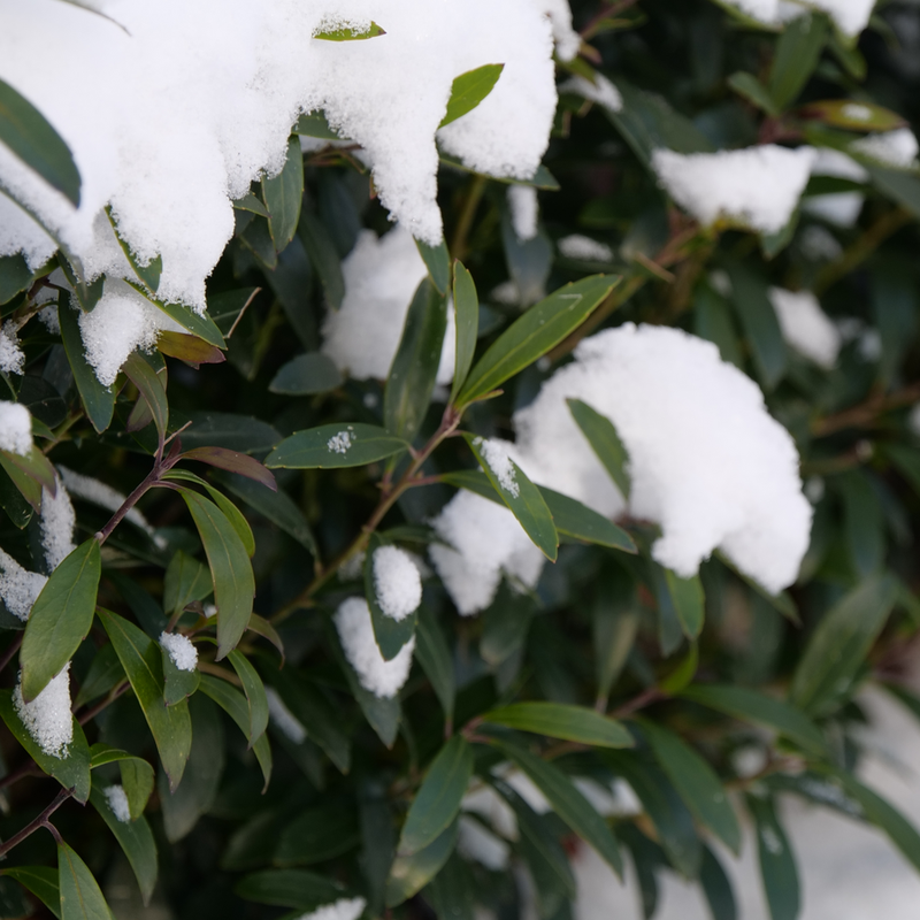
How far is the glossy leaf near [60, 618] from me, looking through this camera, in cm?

~38.6 cm.

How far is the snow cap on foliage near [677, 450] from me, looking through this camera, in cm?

~51.8 cm.

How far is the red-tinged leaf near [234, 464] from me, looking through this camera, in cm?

~41.1 cm.

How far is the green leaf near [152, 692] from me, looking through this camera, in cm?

~41.1 cm.

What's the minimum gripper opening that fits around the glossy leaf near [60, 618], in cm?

~1.9 cm.

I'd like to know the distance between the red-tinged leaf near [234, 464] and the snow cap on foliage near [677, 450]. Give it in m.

~0.195 m.

